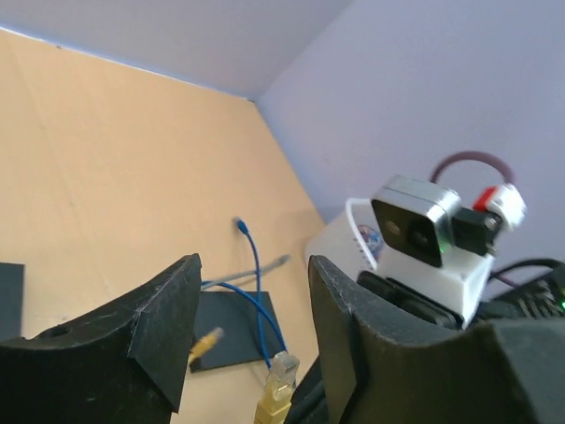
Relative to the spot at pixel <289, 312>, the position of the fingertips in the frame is higher.
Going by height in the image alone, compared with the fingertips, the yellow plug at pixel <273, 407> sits lower.
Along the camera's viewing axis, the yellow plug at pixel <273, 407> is 16cm out.
